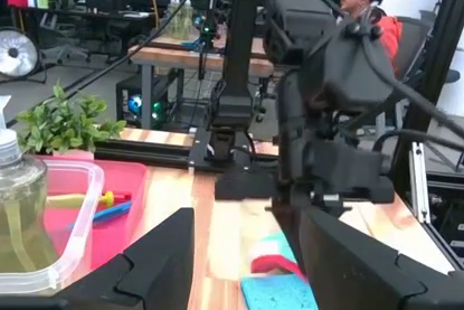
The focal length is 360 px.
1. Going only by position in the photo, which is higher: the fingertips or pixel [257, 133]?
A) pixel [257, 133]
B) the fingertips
A
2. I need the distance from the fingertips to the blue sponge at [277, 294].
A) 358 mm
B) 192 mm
A
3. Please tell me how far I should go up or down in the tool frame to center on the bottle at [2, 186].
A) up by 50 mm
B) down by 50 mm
B
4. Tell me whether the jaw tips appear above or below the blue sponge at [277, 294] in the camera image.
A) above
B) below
A
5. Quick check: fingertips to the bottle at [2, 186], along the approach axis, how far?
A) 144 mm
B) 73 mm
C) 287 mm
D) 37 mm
A
